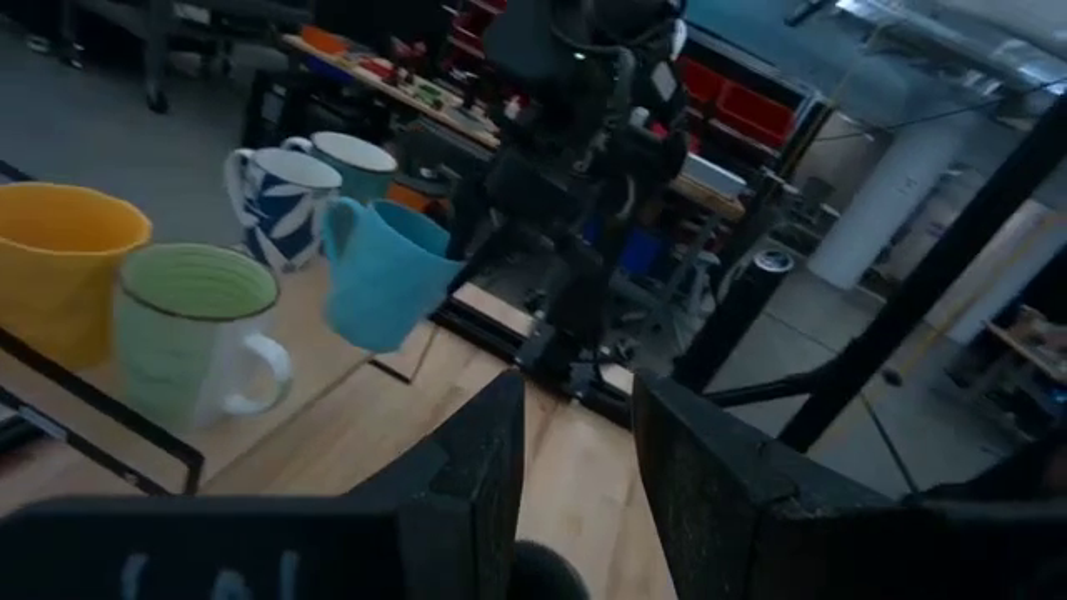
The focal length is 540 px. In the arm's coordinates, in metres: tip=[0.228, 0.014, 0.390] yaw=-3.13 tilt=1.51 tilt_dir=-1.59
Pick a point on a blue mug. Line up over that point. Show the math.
Blue mug: pixel (377, 275)
Spot straight below the gripper: below the image
Offset right in the image: about -0.079 m
Offset up in the image: about 0.279 m
Image right, in the arm's axes = (cos(yaw), sin(yaw)) = (cos(-3.13), sin(-3.13)) = (-1.000, -0.012)
Image up, in the arm's axes = (-sin(yaw), cos(yaw)) = (0.012, -1.000)
Move = offset right * image right + offset up * image up = -0.079 * (-1.000, -0.012) + 0.279 * (0.012, -1.000) = (0.082, -0.278) m
Goal = tip + move = (0.228, 0.014) + (0.082, -0.278) = (0.310, -0.264) m
Length of the move = sqrt(0.082^2 + (-0.278)^2) = 0.290 m
Lined up already (within 0.02 m)? 0.290 >= 0.02, so no
